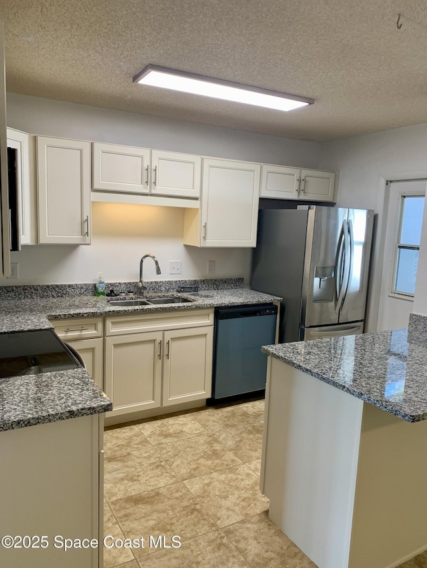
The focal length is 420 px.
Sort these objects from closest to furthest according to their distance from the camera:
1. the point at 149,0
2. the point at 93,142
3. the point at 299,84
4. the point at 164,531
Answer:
the point at 149,0 < the point at 164,531 < the point at 299,84 < the point at 93,142

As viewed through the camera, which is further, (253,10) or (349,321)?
(349,321)

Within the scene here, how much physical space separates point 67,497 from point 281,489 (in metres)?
1.10

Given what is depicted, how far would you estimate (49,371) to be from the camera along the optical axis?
175cm

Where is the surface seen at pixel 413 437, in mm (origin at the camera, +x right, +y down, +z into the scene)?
(870, 669, 1834)

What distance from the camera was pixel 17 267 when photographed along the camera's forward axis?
10.4ft

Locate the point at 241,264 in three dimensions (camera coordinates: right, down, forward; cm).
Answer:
(28, -20, 418)

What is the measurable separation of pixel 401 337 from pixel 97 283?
230cm

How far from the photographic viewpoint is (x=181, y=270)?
152 inches

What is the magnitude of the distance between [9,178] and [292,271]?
2.52m

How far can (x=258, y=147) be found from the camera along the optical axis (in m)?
4.08

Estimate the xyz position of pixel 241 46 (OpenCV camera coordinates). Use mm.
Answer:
(137, -1147, 2035)

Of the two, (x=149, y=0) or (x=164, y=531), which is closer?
(x=149, y=0)

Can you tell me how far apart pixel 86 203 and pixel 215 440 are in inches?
76.6

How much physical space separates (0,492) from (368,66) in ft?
8.31

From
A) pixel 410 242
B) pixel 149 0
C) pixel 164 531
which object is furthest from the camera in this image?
pixel 410 242

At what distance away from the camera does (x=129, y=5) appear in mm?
1690

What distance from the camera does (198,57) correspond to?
2188 millimetres

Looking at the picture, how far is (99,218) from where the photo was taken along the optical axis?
3.45 metres

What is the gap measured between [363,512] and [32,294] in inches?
104

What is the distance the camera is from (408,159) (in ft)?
11.7

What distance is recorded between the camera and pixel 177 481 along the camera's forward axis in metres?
2.54

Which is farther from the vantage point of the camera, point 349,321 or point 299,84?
point 349,321
